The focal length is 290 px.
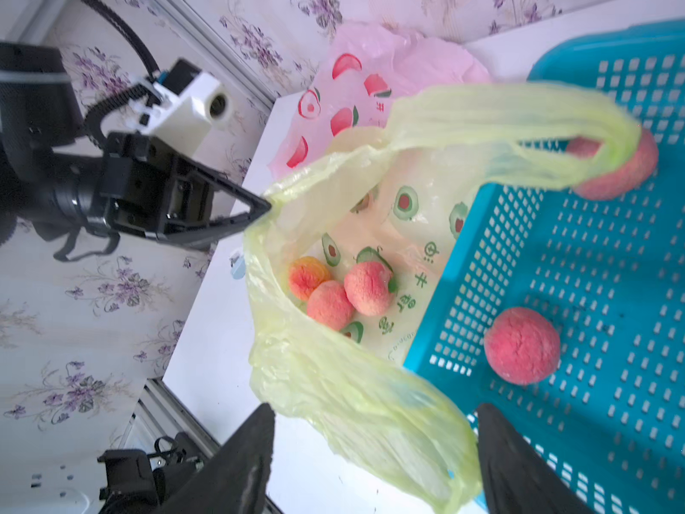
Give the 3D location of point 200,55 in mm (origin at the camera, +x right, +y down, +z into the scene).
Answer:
(-332, -444, 715)

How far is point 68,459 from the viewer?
2.117 ft

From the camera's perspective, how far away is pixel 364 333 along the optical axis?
0.40 metres

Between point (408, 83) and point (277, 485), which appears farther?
point (408, 83)

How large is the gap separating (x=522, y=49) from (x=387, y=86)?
0.21 meters

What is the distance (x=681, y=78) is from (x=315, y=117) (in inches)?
19.07

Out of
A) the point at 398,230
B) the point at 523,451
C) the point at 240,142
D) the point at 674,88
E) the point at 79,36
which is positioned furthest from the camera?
the point at 240,142

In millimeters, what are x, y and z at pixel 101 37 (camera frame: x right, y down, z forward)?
(-455, -391, 597)

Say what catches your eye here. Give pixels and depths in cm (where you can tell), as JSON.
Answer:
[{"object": "peach", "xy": [616, 173]}, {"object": "blue basket", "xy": [668, 312], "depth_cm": 21.7}]

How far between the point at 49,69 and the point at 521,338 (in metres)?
0.41

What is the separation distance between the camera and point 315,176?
24.5 cm

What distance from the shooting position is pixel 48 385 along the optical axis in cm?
61.1

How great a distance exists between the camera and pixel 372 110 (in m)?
0.51

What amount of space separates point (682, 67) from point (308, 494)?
0.56 meters

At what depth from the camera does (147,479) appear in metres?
0.43

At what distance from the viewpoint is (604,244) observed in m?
0.26

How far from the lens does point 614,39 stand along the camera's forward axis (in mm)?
219

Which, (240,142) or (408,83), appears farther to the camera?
(240,142)
